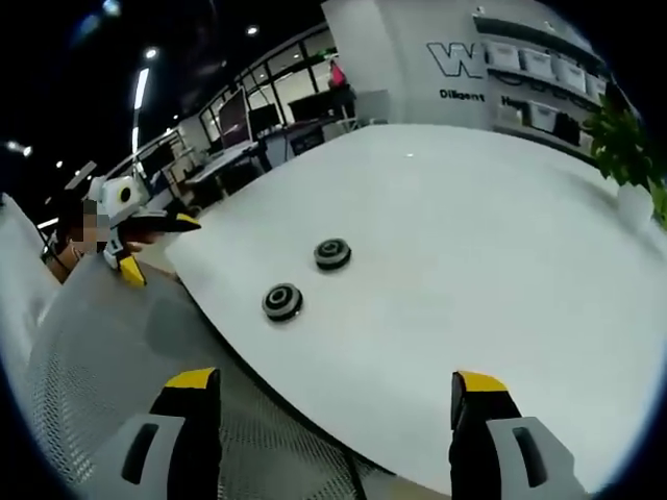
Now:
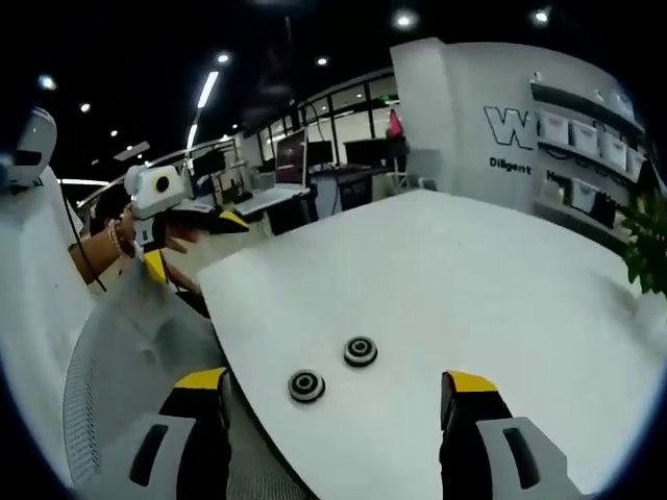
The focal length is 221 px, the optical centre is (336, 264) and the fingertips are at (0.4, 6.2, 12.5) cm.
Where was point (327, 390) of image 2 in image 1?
[304, 301]
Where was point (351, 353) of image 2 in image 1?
[322, 256]
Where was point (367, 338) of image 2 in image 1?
[336, 238]
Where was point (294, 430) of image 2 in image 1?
[277, 357]
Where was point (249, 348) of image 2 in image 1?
[219, 290]
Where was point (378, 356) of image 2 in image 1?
[352, 255]
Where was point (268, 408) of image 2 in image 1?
[246, 340]
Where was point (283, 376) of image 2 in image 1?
[257, 301]
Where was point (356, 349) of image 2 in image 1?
[327, 250]
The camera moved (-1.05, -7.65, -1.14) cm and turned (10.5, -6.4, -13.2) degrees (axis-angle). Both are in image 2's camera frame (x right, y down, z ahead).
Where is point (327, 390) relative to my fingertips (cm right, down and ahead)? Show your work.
Same point in image 1: (304, 301)
Lens distortion: too large to triangulate
Depth ≈ 23.7 cm
Right of the camera ≈ -1.1 cm
Down from the camera ≈ 15.4 cm
Offset = (right, down, depth) − fingertips = (-1.1, 15.4, 23.7) − (0.4, 6.2, 12.5) = (-1.5, 9.2, 11.2) cm
If I closed now, would that point be between the fingertips? no
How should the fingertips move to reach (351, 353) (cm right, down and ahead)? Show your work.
Same point in image 1: (322, 256)
Lens distortion: too large to triangulate
Depth ≈ 26.5 cm
Right of the camera ≈ 2.0 cm
Down from the camera ≈ 11.4 cm
Offset = (right, down, depth) − fingertips = (2.0, 11.4, 26.5) − (0.4, 6.2, 12.5) = (1.6, 5.2, 14.0) cm
If I closed now, would that point be between the fingertips? no
